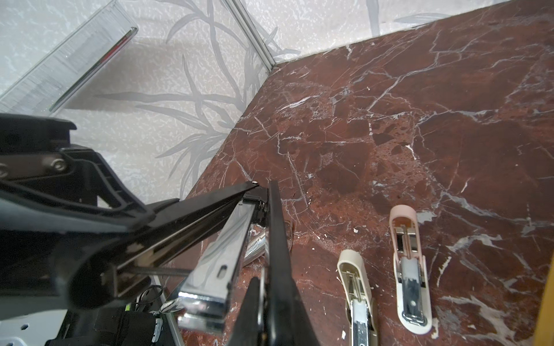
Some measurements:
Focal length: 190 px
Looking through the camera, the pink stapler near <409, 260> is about 20.0 centimetres away.
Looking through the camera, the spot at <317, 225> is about 30.3 centimetres away.
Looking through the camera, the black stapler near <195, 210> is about 12.1 centimetres away.
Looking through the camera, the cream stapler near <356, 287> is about 20.1 centimetres away.
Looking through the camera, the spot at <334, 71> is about 48.1 centimetres away.
